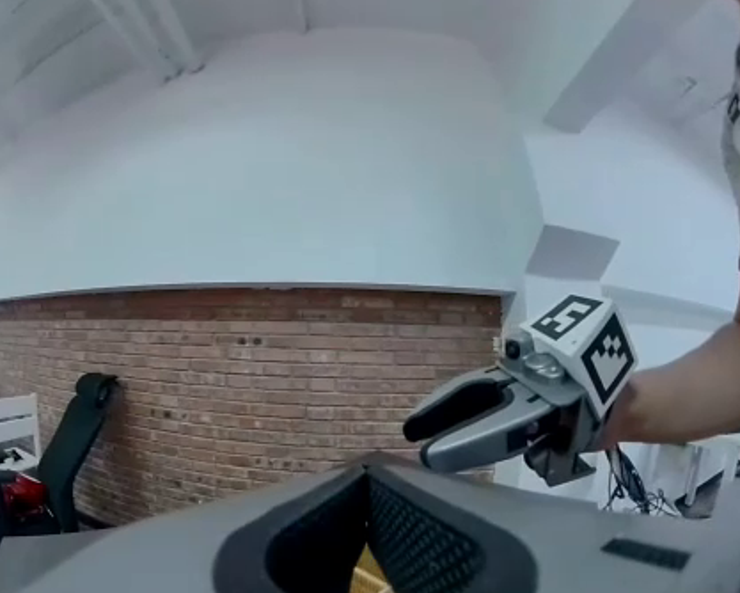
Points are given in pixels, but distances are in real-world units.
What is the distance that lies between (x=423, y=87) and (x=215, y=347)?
1614 millimetres

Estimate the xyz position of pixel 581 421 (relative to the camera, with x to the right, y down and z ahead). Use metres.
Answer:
(0.161, 0.089, 0.159)

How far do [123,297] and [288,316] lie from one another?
3.034ft

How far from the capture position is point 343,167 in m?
1.092

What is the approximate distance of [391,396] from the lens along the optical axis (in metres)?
1.062

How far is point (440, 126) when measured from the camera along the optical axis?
1166 millimetres

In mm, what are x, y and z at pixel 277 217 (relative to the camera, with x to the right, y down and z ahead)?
(-365, -323, 1036)

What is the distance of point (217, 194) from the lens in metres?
1.049

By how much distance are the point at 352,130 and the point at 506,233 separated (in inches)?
31.77

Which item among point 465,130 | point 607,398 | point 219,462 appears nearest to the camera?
point 607,398

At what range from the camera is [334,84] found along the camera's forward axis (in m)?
1.198

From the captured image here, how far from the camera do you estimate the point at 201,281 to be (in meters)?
0.974

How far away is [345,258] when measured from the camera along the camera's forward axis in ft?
3.327

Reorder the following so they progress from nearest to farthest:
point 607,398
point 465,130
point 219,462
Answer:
point 607,398
point 219,462
point 465,130

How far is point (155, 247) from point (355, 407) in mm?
1127

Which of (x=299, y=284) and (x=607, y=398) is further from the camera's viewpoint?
(x=299, y=284)

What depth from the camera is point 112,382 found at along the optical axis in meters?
0.963

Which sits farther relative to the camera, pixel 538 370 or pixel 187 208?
pixel 187 208

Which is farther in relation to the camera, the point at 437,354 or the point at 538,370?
the point at 437,354

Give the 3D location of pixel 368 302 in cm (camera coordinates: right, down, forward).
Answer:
(-0.7, 2.5, 113.0)

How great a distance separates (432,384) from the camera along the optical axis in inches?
42.42

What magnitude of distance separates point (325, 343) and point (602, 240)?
120.1 cm

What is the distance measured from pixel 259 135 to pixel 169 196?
499 millimetres
